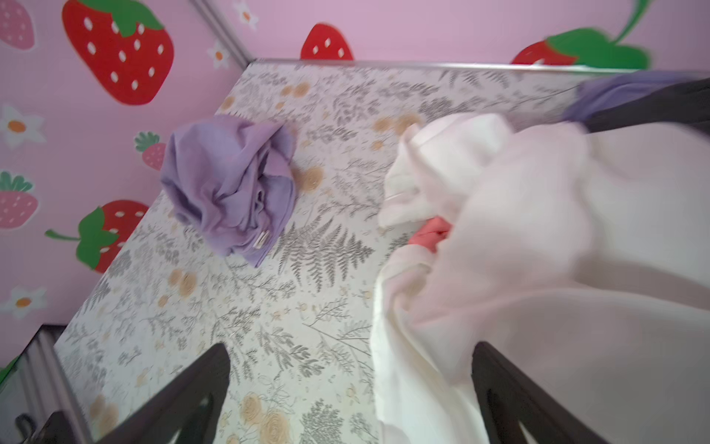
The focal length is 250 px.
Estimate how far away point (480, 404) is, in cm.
9.0
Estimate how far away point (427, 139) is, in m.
0.268
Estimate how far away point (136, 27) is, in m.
0.509
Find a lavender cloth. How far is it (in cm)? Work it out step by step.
Location: (225, 173)
Endpoints: (213, 249), (242, 119)
Size in pixels = sqrt((242 - 213)**2 + (249 - 119)**2) = 133 px
True size ~ 20.3 cm
Depth = focal length * true size / size in pixels = 250 * 20.3 / 133 = 38.2 cm
